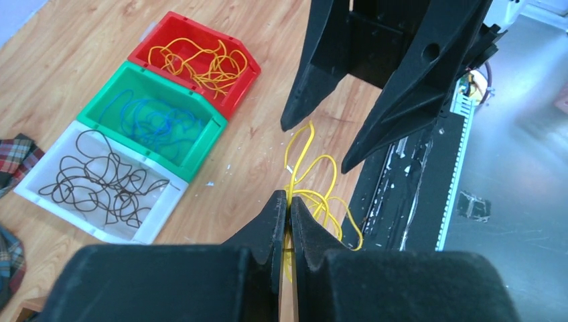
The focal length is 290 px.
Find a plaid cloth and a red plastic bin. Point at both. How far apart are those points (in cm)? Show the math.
Plaid cloth: at (20, 153), depth ≈ 46.0 cm
Red plastic bin: at (176, 27), depth ≈ 50.3 cm
Gap across the image ≈ 32.4 cm
Depth gap = 50.3 - 46.0 = 4.3 cm
Straight-line distance = √(gap across the image² + depth gap²) = √(32.4² + 4.3²) = 32.7 cm
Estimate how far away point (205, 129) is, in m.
0.46
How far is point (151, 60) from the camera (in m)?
0.49
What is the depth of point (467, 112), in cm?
56.0
